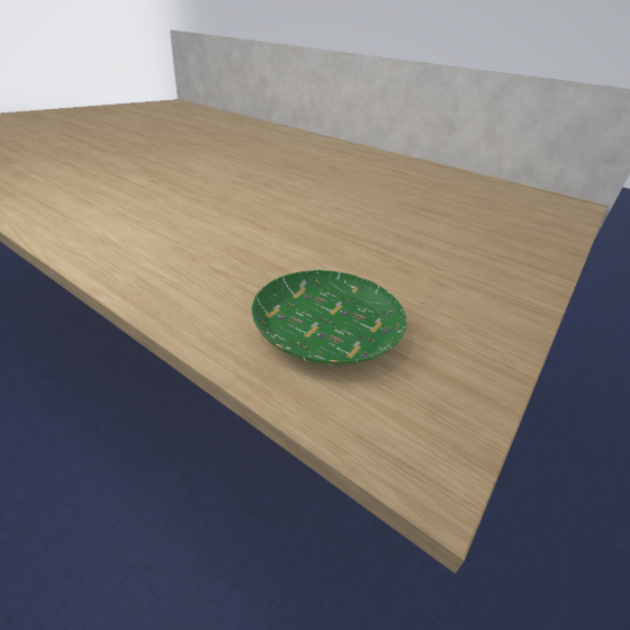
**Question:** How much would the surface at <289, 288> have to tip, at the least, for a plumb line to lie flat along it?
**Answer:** about 50 deg

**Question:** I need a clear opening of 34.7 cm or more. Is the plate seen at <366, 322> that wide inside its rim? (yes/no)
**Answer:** no

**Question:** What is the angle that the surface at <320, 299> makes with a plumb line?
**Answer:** about 90 deg

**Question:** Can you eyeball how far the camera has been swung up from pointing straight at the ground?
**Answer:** about 54 deg

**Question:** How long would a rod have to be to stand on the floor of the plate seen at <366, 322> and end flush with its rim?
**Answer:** about 2.4 cm

